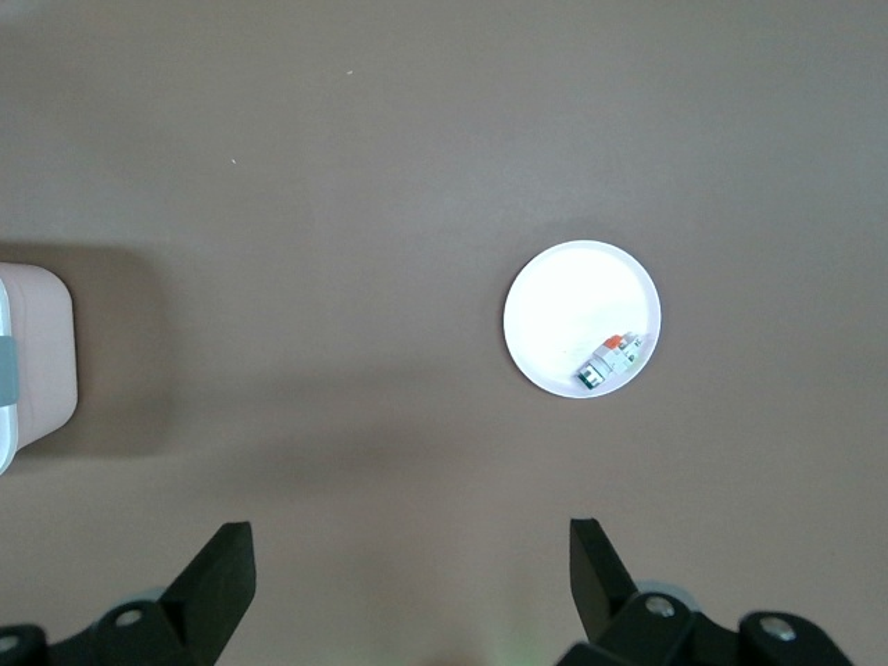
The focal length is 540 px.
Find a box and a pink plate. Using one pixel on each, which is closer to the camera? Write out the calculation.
Box: at (32, 365), depth ~ 53.6 cm
Pink plate: at (580, 321), depth ~ 63.6 cm
Depths: 53.6 < 63.6
Closer to the camera: box
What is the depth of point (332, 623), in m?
0.68
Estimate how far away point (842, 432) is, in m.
0.66
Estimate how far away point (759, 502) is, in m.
0.67
